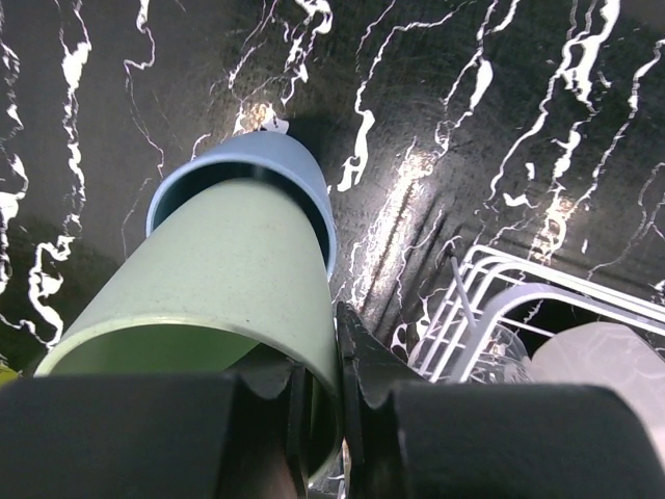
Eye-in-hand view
> Find the pale green tumbler. Give the pixel, then the depth in cm. Answer "n/a" if you can't see it.
218,281, 9 cm
> Point to a blue tumbler, then give the depth in cm. Answer "n/a" if you can't see it.
301,172, 17 cm
